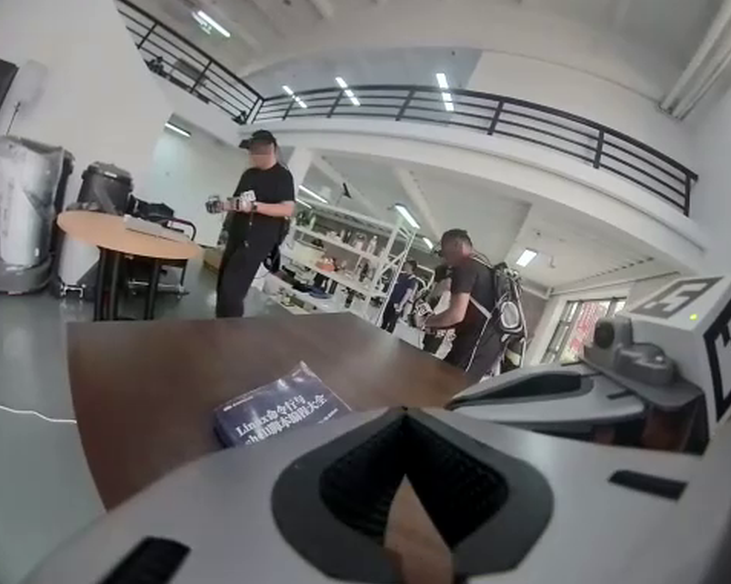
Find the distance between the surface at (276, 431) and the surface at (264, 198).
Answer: About 1.73 metres, straight-line.
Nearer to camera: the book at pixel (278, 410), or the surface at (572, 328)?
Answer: The book at pixel (278, 410) is closest.
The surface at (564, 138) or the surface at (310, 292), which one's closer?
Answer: Pretty sure it's the surface at (564, 138).
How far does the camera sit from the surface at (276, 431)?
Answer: Roughly 0.32 metres.
